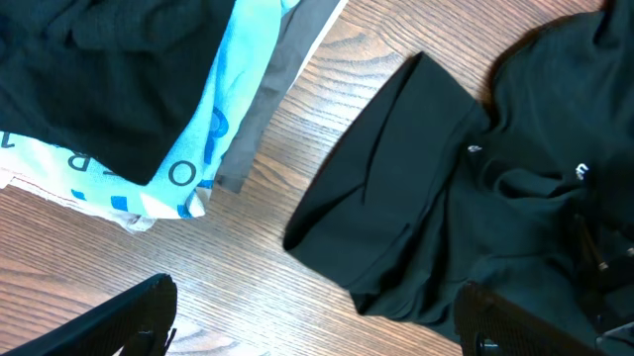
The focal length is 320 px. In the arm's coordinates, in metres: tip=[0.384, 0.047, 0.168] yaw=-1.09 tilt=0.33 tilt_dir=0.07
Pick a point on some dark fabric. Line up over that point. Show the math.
Dark fabric: at (448, 193)
Where the gripper would land: (288, 186)
Offset right in the image ≈ 0.139 m
Offset up in the image ≈ -0.007 m
Image right, in the arm's axes = (cos(yaw), sin(yaw)) = (cos(-1.09), sin(-1.09)) = (0.462, -0.887)
Image up, in the arm's axes = (-sin(yaw), cos(yaw)) = (0.887, 0.462)
Move = offset right × image right + offset up × image up = 0.139 × (0.462, -0.887) + (-0.007) × (0.887, 0.462) = (0.058, -0.127) m
Goal = tip + move = (0.384, 0.047) + (0.058, -0.127) = (0.442, -0.080) m
Distance to move = √(0.058² + (-0.127)²) = 0.140 m
Already lined up (within 0.02 m)? 0.140 ≥ 0.02, so no
